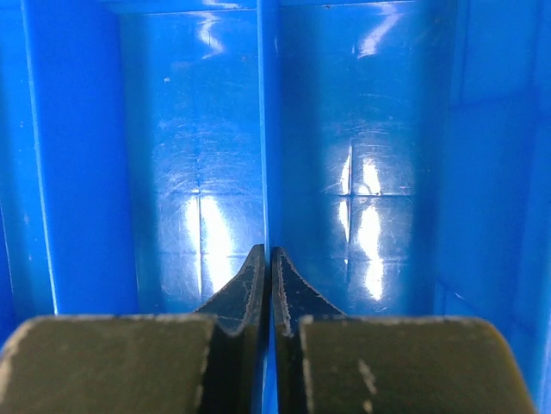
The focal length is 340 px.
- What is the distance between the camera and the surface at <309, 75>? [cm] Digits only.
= 17.2
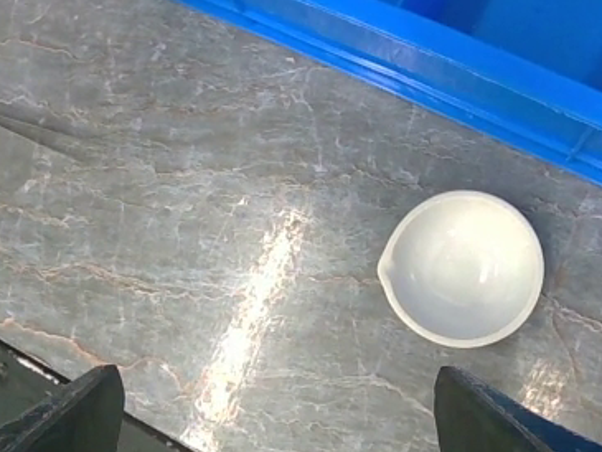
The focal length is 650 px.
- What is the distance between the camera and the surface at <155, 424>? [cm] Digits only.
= 31.9
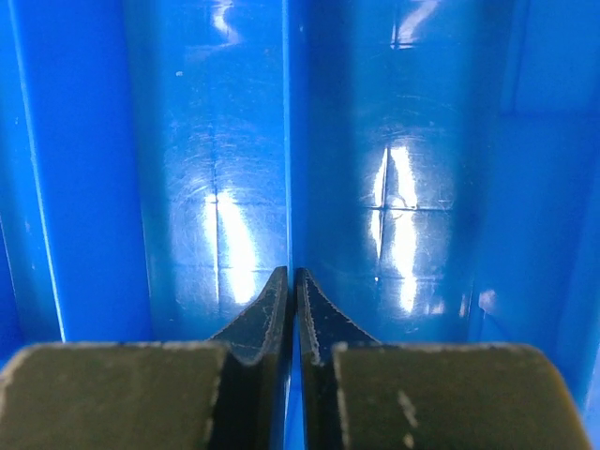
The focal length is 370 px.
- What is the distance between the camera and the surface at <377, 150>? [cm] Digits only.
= 16.9
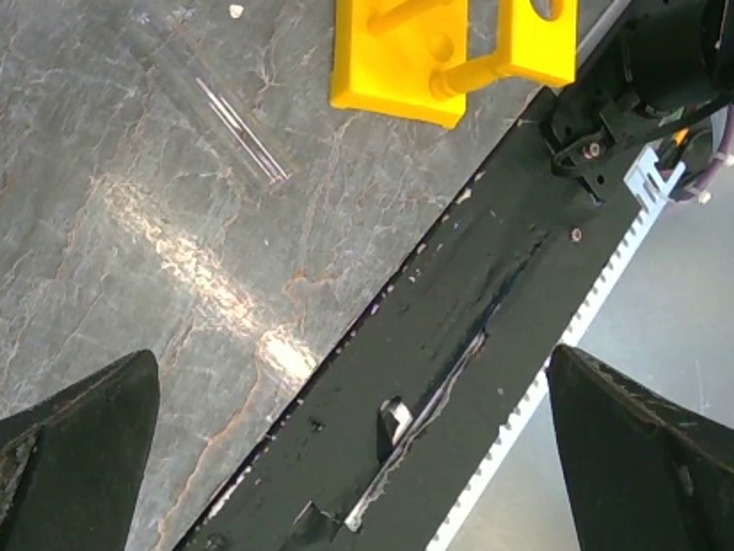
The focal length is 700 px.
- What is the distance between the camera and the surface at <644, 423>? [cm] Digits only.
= 10.0
